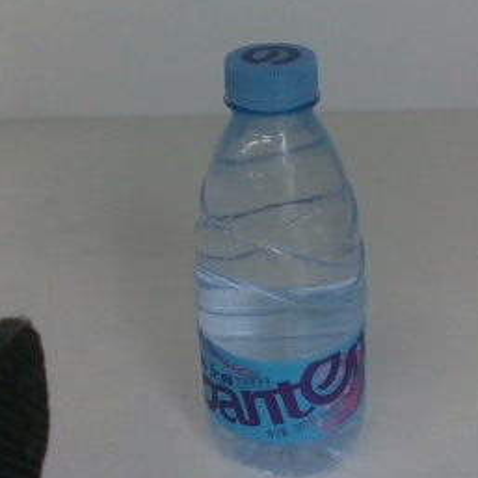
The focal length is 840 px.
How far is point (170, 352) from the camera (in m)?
0.394
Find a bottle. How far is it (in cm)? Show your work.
Location: (279, 250)
Edge pixels: (198, 259), (363, 259)
Size in the image = 363 - 198 = 165 px
Physical size ~ 5.9 cm
Distance from the camera = focal length * physical size / size in the image = 840 * 5.9 / 165 = 30.0 cm
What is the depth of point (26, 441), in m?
0.109
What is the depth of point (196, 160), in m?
0.581
